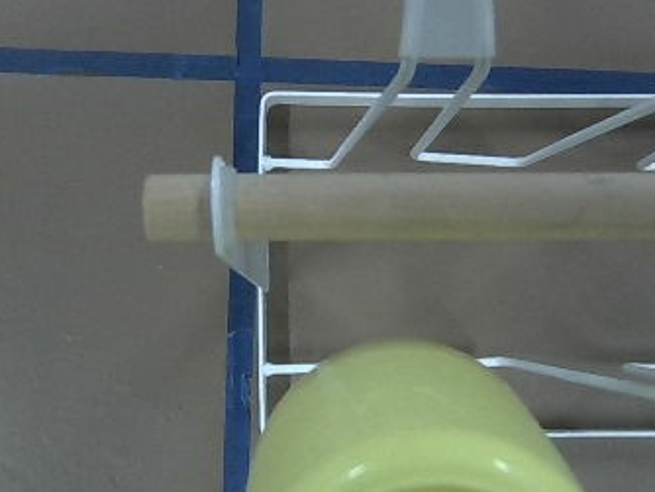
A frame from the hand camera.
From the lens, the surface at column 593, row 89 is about 35.6 centimetres away.
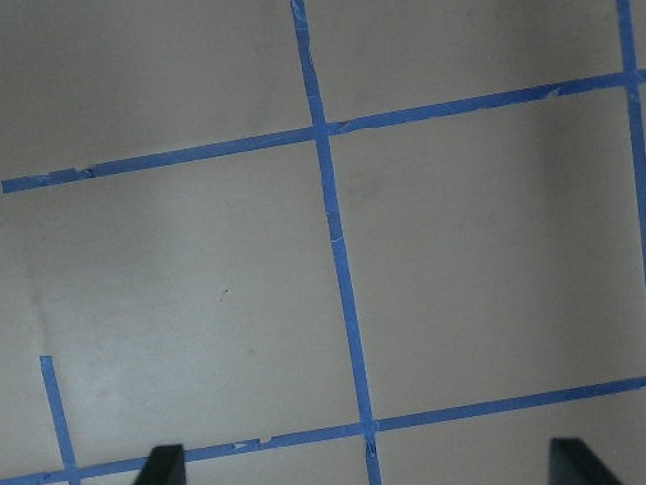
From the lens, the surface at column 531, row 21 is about 44.0 centimetres away.
